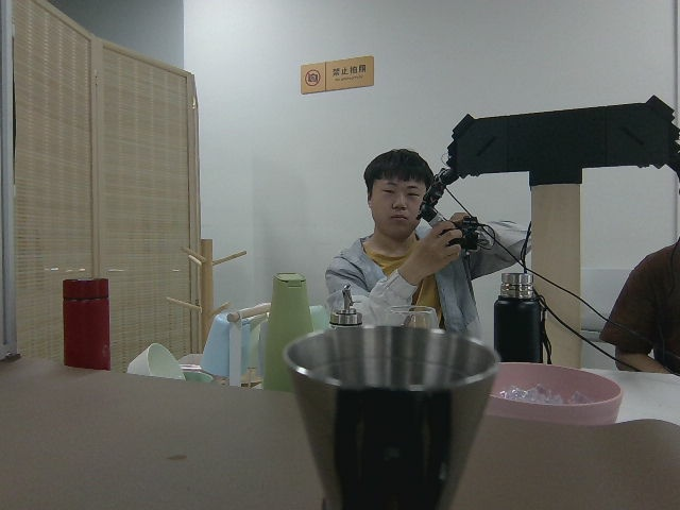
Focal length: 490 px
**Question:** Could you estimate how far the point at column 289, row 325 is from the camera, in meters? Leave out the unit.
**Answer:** 0.632

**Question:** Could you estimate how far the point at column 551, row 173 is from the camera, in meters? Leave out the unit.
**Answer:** 1.017

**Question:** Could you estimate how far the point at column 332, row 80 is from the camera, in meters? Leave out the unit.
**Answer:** 2.572

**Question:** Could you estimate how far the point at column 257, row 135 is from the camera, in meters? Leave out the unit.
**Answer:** 2.717

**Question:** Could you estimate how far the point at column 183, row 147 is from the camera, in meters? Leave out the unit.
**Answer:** 1.875

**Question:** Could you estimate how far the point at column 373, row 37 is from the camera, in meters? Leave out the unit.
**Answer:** 2.496

